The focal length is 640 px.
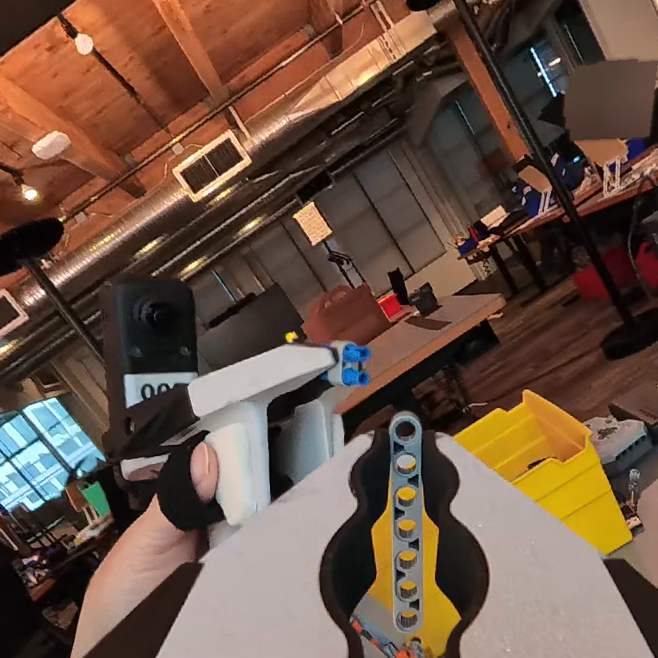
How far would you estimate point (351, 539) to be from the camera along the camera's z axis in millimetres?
96

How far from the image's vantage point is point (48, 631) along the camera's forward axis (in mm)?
2534

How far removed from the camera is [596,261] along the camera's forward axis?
3223 millimetres

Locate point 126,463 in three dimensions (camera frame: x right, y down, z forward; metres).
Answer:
(-0.093, 0.066, 0.309)

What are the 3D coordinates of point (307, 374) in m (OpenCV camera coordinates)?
(-0.006, 0.018, 0.229)

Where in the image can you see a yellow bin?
[548, 469]

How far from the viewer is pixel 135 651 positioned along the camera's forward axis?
0.076m

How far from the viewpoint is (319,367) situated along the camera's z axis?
0.742 ft

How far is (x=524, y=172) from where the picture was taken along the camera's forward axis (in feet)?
15.932

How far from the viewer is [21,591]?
2.530 m

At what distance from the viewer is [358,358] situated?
0.732 feet
